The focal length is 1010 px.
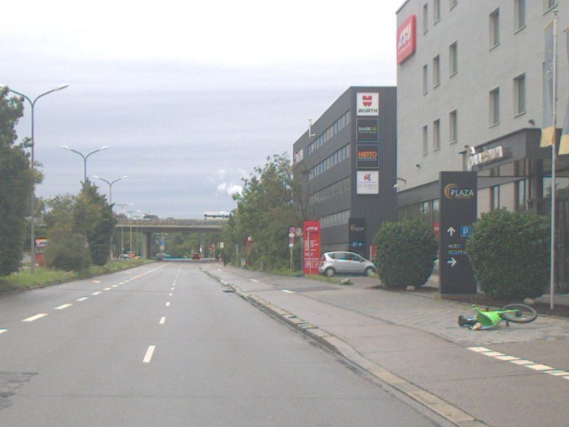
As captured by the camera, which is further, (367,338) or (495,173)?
(495,173)

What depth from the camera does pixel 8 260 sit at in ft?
133

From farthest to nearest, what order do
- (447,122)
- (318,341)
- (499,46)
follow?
(447,122)
(499,46)
(318,341)

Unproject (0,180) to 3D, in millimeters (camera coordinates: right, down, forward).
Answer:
(-9870, -1127, 34557)

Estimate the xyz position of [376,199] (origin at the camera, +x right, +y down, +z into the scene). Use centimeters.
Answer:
(630, -91, 6987)

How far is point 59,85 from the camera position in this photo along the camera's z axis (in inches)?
2202

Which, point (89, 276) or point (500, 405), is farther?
point (89, 276)

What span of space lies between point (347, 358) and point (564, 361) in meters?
3.34

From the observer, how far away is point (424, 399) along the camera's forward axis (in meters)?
10.9

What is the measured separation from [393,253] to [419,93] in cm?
1908

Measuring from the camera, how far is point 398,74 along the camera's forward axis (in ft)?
203

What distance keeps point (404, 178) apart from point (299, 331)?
132 ft

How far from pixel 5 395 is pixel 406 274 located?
2977cm

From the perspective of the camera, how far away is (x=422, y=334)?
58.0 ft

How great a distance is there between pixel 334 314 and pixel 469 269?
813 centimetres

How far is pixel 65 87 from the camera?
56.1 metres

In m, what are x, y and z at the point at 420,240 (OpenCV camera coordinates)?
(5.21, 0.98, 39.29)

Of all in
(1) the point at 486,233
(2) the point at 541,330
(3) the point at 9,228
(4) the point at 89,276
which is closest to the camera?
(2) the point at 541,330

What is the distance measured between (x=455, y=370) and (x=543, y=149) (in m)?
19.6

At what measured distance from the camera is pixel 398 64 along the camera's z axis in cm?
6186

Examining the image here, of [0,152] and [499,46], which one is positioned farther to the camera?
[499,46]

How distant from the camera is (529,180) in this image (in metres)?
38.9

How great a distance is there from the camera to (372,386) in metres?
12.0
